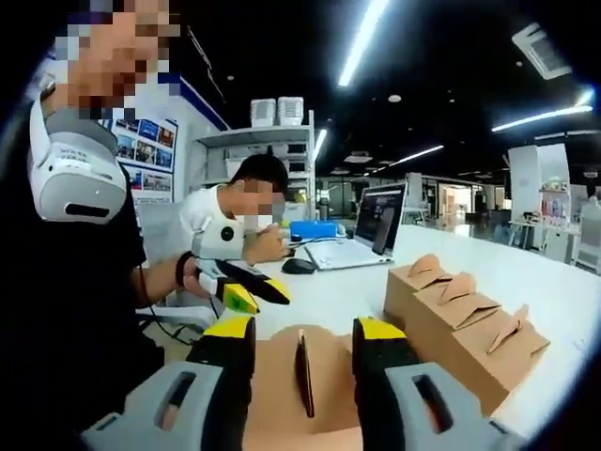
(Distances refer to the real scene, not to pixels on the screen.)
| straight-line distance pixel (261,121) to pixel (239,288) | 2.4 m. |
| straight-line distance pixel (171,121) to pixel (299,278) | 2.3 m. |
| straight-line distance pixel (279,138) to pixel (193,137) | 1.2 m. |
| nearest pick (pixel (171,121), pixel (299,278)) | Pixel (299,278). |
| pixel (261,121) depth (from camera) | 2.1 m. |
| d_depth(pixel (193,137), pixel (324,225)) | 1.0 m. |
